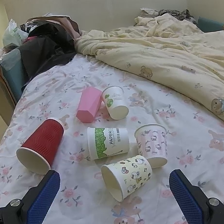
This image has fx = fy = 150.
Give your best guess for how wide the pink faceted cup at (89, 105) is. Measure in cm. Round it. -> roughly 6 cm
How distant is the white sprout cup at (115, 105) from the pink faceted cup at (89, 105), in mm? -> roughly 74 mm
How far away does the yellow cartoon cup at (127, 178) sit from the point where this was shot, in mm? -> roughly 225 mm
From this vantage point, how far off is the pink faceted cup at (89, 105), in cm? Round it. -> roughly 40 cm
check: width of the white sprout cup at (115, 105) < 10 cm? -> yes
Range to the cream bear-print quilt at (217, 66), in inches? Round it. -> roughly 18 in
